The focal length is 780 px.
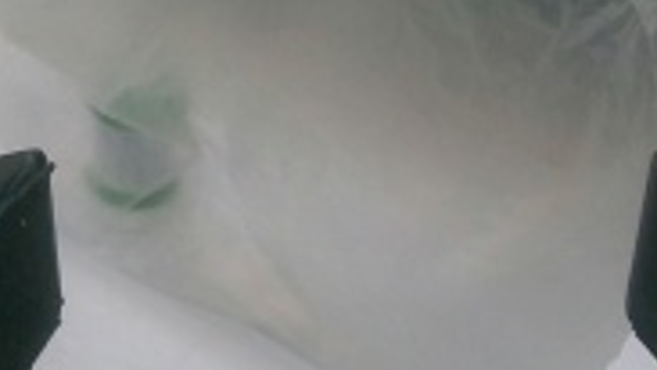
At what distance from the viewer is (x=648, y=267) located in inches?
4.10

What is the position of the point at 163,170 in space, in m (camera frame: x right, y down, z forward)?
(-0.065, -0.006, 0.303)

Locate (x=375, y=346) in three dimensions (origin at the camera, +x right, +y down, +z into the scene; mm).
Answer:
(16, 57, 276)

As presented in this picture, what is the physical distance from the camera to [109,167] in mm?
312

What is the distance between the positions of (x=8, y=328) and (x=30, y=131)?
263 mm

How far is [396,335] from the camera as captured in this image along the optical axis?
26.6cm

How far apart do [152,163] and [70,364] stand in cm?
8.2

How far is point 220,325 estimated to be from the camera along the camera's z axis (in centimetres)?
29.8

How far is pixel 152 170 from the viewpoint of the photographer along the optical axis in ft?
0.998

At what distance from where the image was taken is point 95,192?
12.57 inches

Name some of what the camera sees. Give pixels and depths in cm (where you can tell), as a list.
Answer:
- small green-and-white bottle (138, 149): 29.9 cm
- bag (385, 102)

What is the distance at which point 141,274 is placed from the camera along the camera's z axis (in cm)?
31.0

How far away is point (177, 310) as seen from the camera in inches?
11.79

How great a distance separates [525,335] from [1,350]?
0.609 feet
